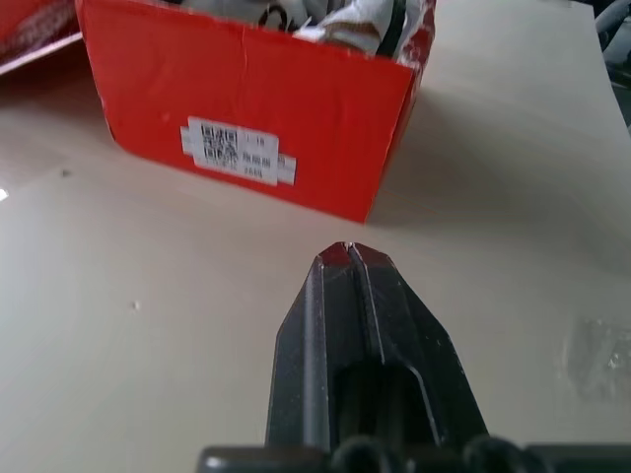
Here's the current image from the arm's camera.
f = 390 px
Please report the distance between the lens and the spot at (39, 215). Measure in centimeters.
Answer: ~16.9 centimetres
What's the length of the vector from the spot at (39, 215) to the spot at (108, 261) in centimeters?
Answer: ~4.5 centimetres
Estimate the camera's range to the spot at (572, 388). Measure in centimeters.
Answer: ~14.1 centimetres
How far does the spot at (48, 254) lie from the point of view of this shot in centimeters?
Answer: ~15.4 centimetres
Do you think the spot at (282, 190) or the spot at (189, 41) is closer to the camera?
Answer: the spot at (189, 41)
